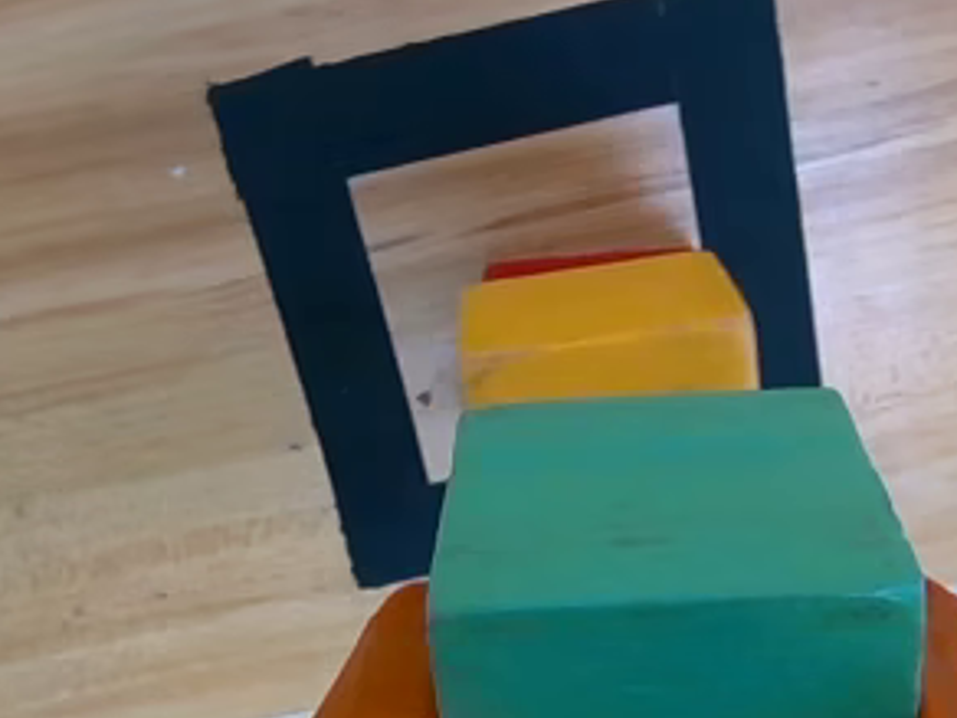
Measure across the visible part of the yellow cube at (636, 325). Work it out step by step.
True size ≈ 4.1 cm
Endpoints: (459, 337), (750, 318)
Size in the image = √((750 − 459)² + (337 − 318)²) = 292 px
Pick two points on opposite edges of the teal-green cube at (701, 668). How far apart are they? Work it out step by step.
True size ≈ 4.5 cm
Endpoints: (436, 681), (920, 658)
Size in the image = √((920 − 436)² + (681 − 658)²) = 485 px
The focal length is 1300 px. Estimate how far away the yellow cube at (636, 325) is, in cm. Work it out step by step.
Depth = focal length × true size ÷ size in the image = 1300 × 4.1 ÷ 292 = 18.3 cm
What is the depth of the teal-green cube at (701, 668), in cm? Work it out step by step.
Depth = focal length × true size ÷ size in the image = 1300 × 4.5 ÷ 485 = 12.1 cm
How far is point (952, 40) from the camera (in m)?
0.232
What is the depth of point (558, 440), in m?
0.141
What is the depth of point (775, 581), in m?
0.117
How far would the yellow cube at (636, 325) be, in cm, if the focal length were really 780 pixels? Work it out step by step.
Depth = focal length × true size ÷ size in the image = 780 × 4.1 ÷ 292 = 11.0 cm
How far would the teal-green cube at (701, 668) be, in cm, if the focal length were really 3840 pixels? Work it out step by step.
Depth = focal length × true size ÷ size in the image = 3840 × 4.5 ÷ 485 = 35.6 cm
